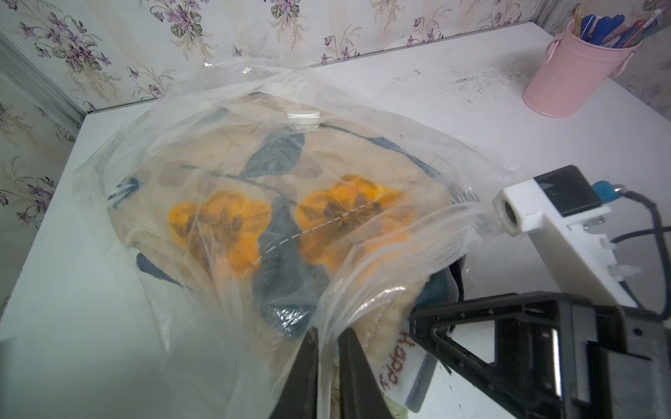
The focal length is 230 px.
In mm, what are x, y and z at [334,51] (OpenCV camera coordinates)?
(6, -360, 582)

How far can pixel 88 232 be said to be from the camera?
1.231 feet

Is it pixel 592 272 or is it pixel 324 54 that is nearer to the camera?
pixel 592 272

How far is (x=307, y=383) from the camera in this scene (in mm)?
67

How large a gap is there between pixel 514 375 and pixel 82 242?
547 millimetres

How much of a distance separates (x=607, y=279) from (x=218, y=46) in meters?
0.668

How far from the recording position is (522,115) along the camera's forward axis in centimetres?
44.4

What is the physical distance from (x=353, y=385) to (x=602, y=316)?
126 mm

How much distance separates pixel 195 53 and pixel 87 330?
1.686 feet

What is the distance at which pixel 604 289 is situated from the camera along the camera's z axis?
120 millimetres

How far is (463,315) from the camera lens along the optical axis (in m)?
0.141

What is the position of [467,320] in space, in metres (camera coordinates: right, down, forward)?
(0.080, 0.063, 0.139)

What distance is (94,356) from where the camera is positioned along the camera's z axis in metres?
0.289

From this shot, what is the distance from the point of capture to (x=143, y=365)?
0.281m

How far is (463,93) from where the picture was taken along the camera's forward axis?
0.484m

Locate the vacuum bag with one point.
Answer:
(145, 156)

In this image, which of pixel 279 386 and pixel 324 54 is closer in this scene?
pixel 279 386

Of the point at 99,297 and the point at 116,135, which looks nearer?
the point at 99,297

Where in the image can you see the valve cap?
[303, 115]

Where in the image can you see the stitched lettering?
(396, 359)
